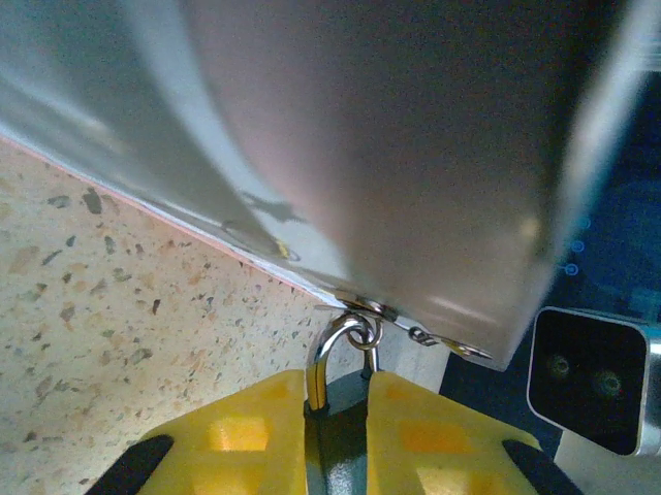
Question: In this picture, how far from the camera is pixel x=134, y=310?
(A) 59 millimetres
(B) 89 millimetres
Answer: B

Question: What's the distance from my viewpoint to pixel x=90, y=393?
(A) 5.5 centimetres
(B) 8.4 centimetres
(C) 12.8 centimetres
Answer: B

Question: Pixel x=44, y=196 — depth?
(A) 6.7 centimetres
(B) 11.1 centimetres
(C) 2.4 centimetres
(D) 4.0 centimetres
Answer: A

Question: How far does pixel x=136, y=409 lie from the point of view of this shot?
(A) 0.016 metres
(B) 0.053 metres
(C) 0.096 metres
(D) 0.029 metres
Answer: C

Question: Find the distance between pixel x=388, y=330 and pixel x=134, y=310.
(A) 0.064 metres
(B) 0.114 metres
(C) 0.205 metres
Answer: C

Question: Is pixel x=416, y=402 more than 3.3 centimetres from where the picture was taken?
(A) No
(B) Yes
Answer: B

